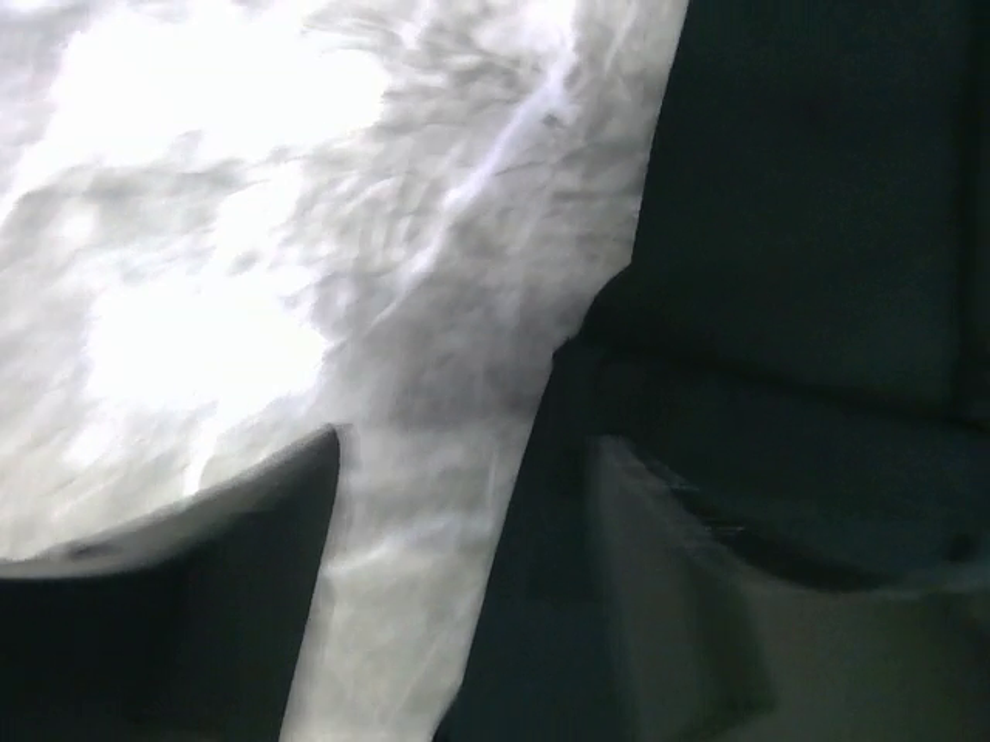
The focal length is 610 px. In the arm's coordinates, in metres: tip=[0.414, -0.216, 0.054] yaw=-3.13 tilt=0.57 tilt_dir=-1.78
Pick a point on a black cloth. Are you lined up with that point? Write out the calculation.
Black cloth: pixel (805, 201)
Going straight down, the gripper lands at: (458, 398)
Gap right in the image ≈ 0.092 m
Gap up in the image ≈ 0.058 m
Image right, in the arm's axes = (cos(yaw), sin(yaw)) = (cos(-3.13), sin(-3.13)) = (-1.000, -0.012)
Image up, in the arm's axes = (-sin(yaw), cos(yaw)) = (0.012, -1.000)
Move = gap right · image right + gap up · image up = 0.092 · (-1.000, -0.012) + 0.058 · (0.012, -1.000) = (-0.091, -0.059) m
Goal = tip + move = (0.414, -0.216) + (-0.091, -0.059) = (0.323, -0.275) m
Length of the move = √((-0.091)² + (-0.059)²) = 0.108 m
Lined up (within 0.02 m)? 0.108 ≥ 0.02, so no
